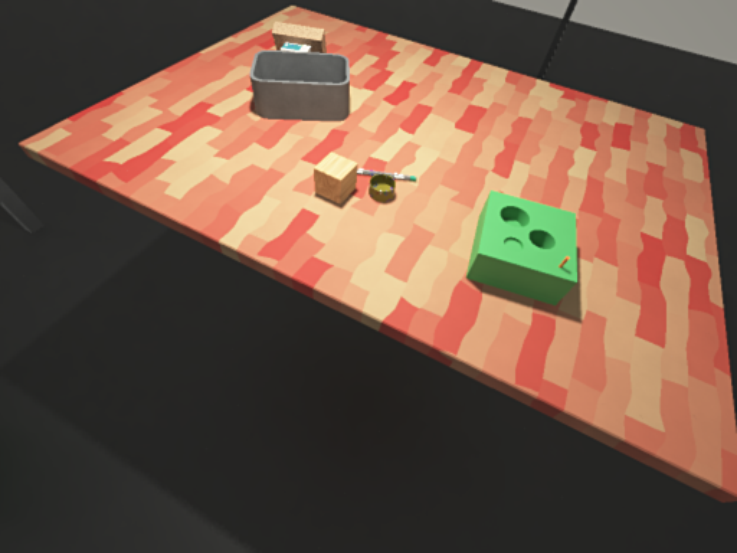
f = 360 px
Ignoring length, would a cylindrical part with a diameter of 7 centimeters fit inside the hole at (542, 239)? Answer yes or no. no
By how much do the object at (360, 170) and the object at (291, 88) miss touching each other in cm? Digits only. 16
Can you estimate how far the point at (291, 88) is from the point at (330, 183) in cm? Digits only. 24
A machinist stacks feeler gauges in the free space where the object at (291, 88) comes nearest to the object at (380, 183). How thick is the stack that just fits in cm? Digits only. 20
